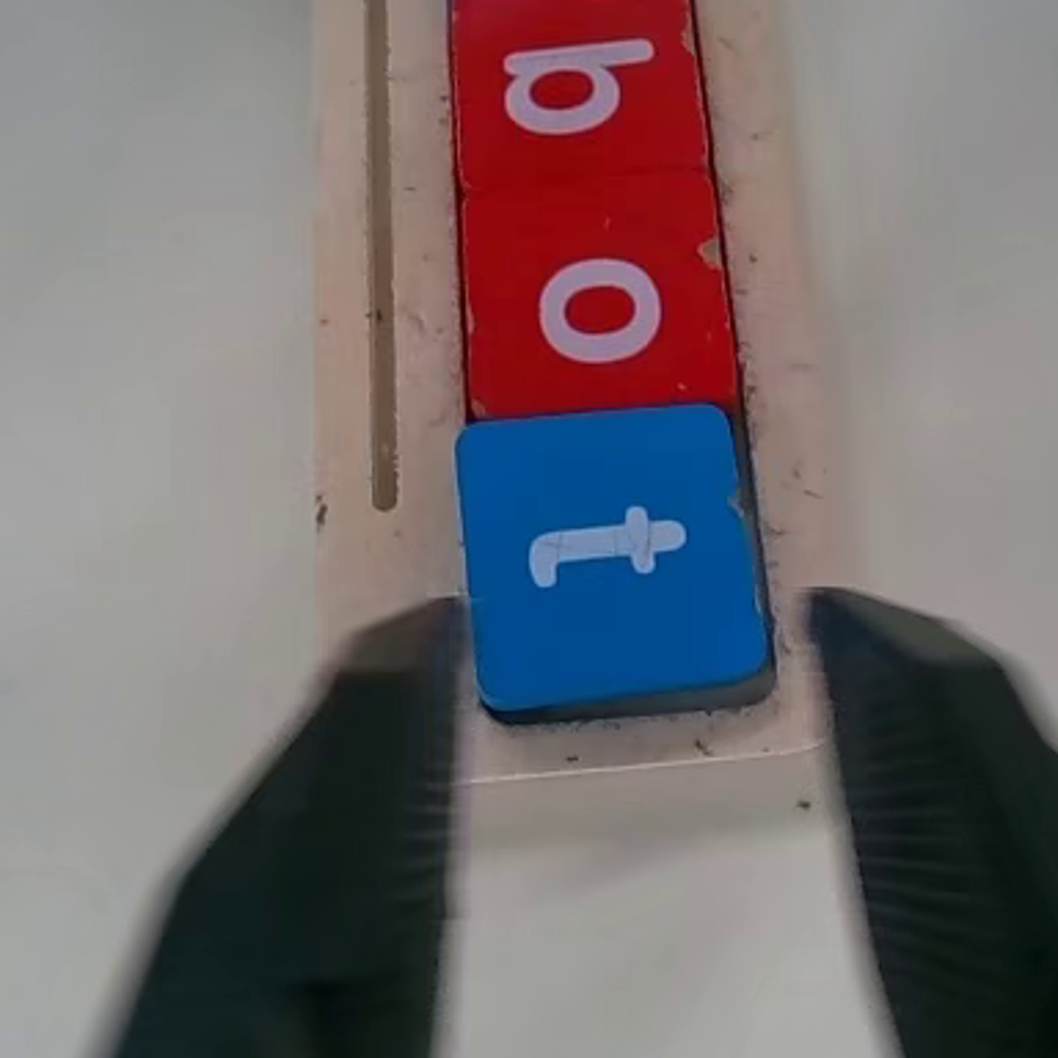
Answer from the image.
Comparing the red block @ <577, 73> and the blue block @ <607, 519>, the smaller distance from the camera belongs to the blue block.
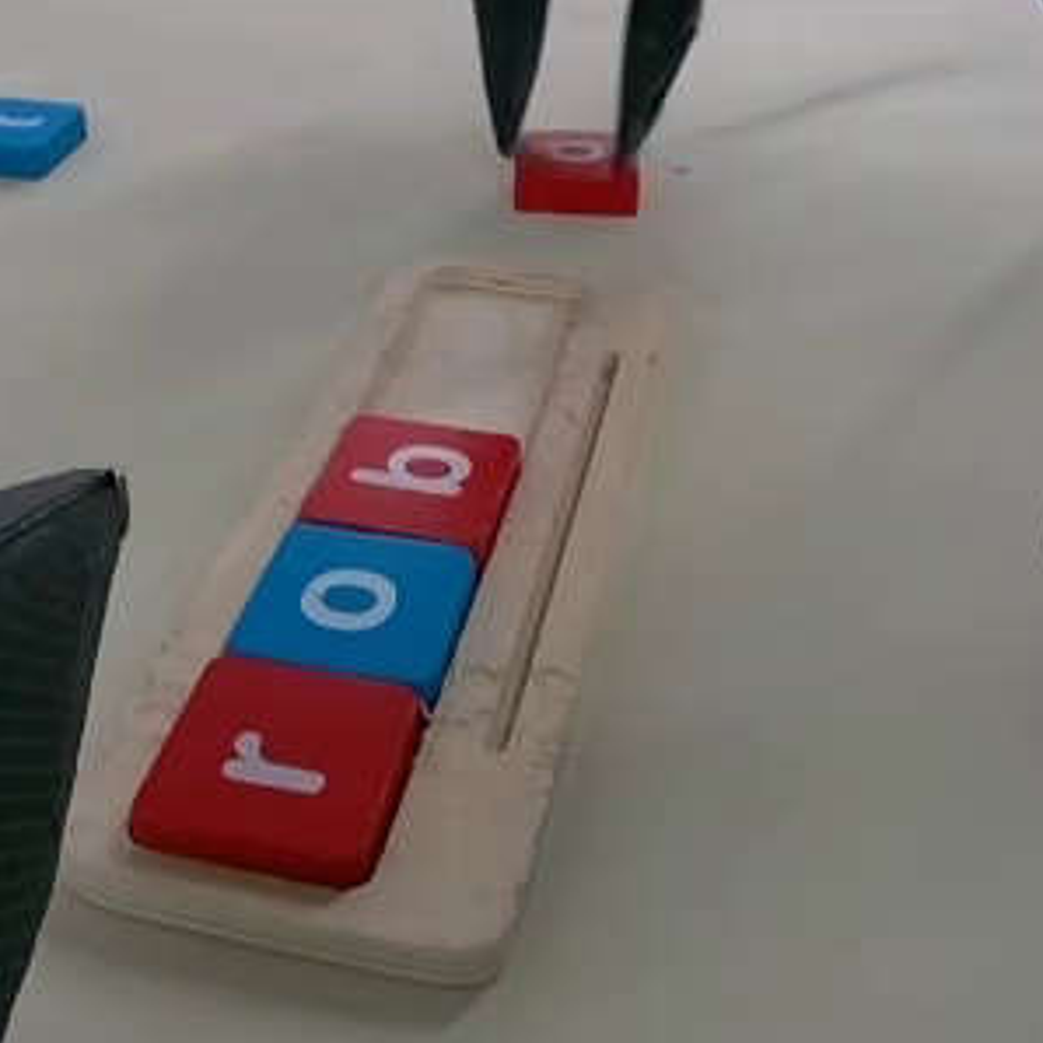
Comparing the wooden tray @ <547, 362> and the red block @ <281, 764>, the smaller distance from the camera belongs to the red block.
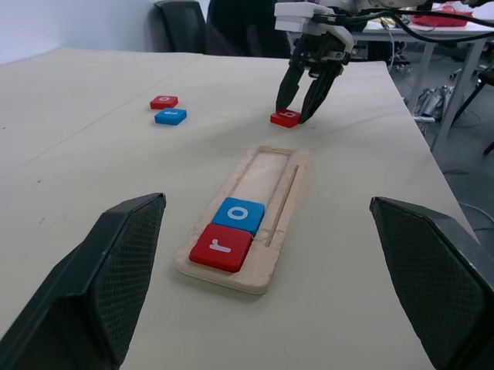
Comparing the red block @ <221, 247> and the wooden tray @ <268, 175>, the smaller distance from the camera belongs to the red block.
